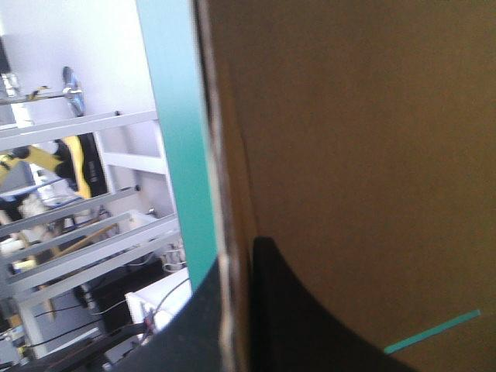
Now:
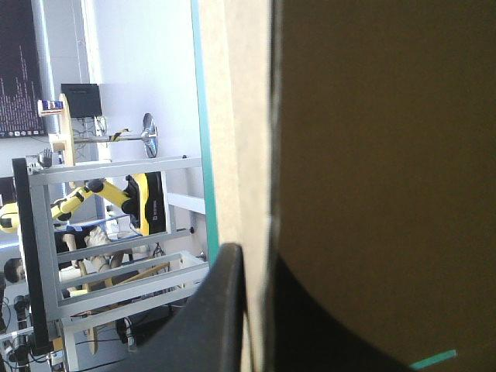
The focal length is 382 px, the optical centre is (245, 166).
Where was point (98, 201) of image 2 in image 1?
[27, 167]
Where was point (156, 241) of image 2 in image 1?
[100, 203]
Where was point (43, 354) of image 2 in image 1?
[2, 332]
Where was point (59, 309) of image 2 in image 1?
[9, 287]
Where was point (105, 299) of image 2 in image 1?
[57, 270]
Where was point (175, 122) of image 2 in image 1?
[102, 74]
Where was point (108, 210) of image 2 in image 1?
[40, 175]
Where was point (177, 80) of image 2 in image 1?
[97, 27]
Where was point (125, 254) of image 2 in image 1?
[68, 219]
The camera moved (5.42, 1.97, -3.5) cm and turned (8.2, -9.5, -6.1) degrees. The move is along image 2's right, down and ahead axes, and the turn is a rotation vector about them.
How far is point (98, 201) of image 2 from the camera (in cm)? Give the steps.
Match in image 1: (27, 167)
Lens distortion: small
Corrected for the turn = (27, 167) rotated by (-8.2, 9.5, 6.1) degrees = (102, 201)
Parallax in x = 102 - 98 = 4 px, too small to triangulate
Estimated depth ≈ 433.4 cm
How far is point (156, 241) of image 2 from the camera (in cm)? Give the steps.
Match in image 1: (100, 203)
Lens distortion: small
Corrected for the turn = (100, 203) rotated by (-8.2, 9.5, 6.1) degrees = (161, 244)
Parallax in x = 161 - 156 = 5 px, too small to triangulate
Estimated depth ≈ 346.0 cm
